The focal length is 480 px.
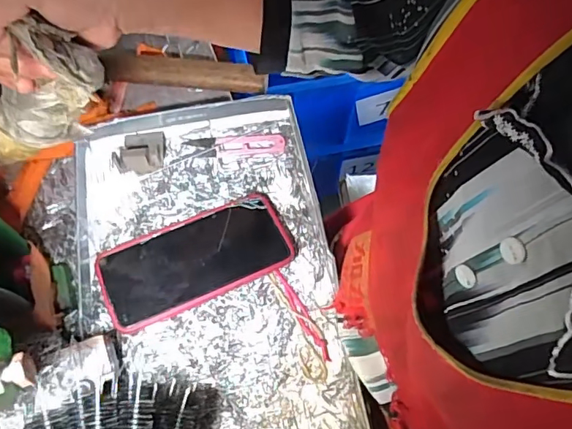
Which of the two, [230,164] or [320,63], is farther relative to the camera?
[230,164]

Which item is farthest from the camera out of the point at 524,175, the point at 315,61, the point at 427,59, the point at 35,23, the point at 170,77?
the point at 170,77

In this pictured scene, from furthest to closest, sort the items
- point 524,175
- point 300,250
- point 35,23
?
point 300,250 > point 35,23 > point 524,175

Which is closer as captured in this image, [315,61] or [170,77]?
[315,61]

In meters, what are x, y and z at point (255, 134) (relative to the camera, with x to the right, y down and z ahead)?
(-0.031, -0.083, 0.497)

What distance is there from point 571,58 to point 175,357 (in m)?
0.340

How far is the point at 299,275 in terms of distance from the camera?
0.441 meters

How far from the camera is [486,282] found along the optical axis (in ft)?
0.794

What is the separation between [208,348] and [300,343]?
3.05 inches

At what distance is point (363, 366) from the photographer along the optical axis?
364 mm

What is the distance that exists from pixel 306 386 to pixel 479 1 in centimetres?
30.9

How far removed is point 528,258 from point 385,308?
0.144m

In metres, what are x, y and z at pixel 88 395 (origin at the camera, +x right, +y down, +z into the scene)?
(-0.133, 0.122, 0.332)

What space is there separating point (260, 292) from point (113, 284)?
123 millimetres

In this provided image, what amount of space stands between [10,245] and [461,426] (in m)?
0.354

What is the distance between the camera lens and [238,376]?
40.3 cm

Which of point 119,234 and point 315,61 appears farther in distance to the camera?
point 119,234

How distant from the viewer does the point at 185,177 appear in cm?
47.6

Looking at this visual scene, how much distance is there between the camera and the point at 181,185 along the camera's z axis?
1.541ft

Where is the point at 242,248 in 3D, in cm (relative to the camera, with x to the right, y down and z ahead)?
(-3.9, 3.0, 43.1)

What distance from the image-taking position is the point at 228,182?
474 mm

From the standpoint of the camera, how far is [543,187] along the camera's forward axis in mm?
202

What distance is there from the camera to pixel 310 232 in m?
0.456
